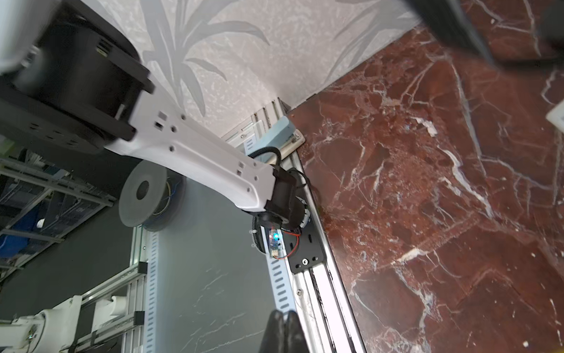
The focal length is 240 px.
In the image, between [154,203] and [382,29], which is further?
[154,203]

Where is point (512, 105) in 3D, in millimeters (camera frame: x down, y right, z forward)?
(-102, 352, 373)

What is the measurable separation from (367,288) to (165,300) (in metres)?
0.48

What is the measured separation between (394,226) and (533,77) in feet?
0.97

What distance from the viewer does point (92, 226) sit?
2.63m

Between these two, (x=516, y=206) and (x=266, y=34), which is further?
(x=266, y=34)

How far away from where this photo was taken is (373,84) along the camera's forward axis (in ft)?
1.70

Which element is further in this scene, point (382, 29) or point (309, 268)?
point (382, 29)

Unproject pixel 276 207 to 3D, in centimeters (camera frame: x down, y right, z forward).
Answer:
(4.3, -0.8, 35.1)

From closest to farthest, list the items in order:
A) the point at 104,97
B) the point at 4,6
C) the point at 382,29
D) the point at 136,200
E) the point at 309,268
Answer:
the point at 4,6 → the point at 104,97 → the point at 309,268 → the point at 382,29 → the point at 136,200

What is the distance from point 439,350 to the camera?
12.10 inches

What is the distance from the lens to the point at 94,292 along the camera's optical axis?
706 millimetres

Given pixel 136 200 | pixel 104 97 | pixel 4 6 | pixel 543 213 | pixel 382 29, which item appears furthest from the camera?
pixel 136 200

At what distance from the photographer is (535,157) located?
0.33 m

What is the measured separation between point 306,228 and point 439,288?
22.0 centimetres

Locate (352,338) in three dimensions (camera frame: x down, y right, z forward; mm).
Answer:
(230, 107, 360)

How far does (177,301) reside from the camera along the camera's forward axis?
1.834 ft

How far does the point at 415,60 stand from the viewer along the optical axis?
48.8 cm

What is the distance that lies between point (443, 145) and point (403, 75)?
0.17m

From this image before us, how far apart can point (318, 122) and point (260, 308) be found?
1.259 feet

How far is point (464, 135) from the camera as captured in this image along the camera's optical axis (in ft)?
1.28

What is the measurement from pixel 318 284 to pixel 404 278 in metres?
0.14

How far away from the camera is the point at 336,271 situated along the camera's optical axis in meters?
0.41
